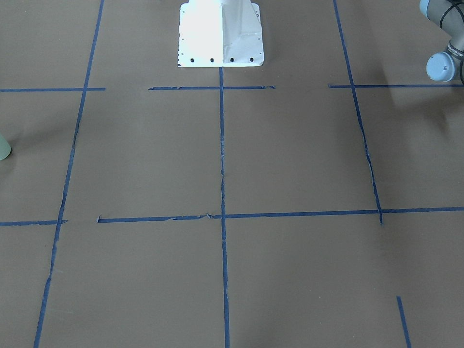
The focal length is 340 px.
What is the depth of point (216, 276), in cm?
77.7
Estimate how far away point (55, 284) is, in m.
0.75
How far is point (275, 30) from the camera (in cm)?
110.1
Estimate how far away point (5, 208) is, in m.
0.82
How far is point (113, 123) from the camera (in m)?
0.93
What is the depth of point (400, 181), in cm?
89.3
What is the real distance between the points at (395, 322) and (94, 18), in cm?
121.7
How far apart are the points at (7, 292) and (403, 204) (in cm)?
96.2
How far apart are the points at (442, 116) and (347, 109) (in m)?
0.29
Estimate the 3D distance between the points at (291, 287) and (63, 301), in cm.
51.0
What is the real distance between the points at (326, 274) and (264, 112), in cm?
47.5
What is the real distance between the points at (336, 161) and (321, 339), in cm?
44.4
